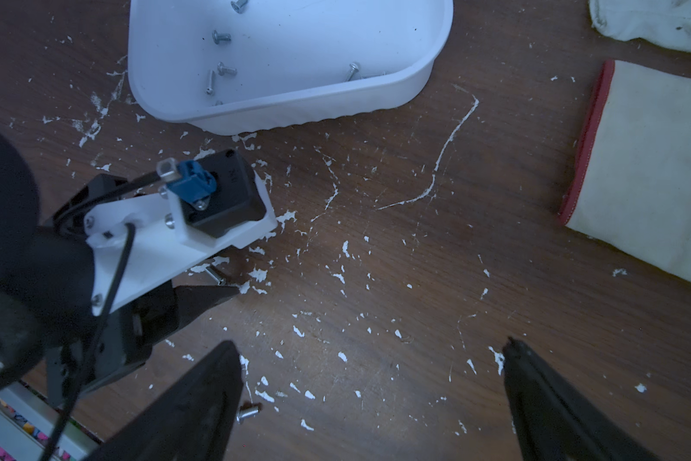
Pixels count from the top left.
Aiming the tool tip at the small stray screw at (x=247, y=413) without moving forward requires 9.7cm to the left and 16.0cm down.
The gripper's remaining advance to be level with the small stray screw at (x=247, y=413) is 7.0cm.
